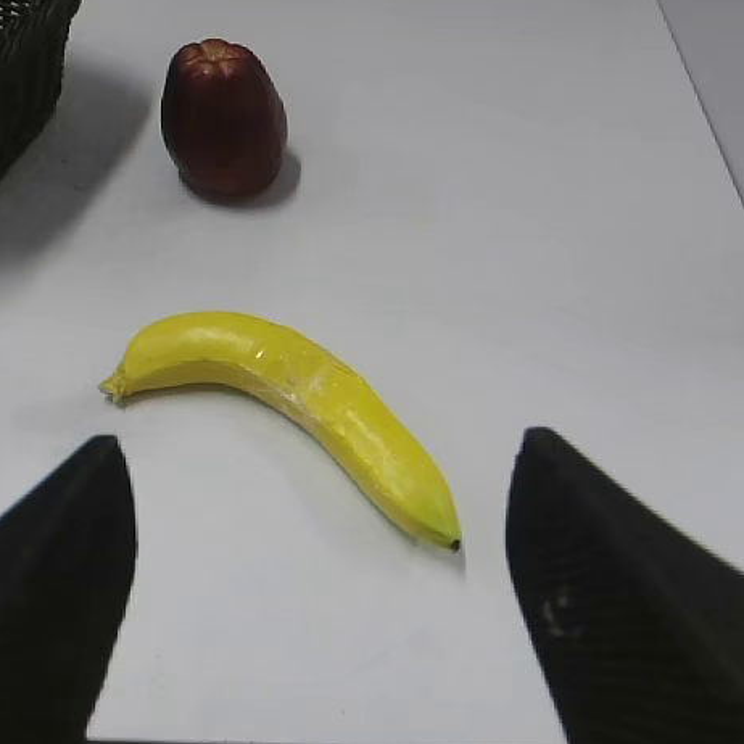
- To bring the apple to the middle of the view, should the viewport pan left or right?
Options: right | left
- left
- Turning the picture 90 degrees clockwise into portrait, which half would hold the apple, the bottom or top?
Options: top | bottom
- top
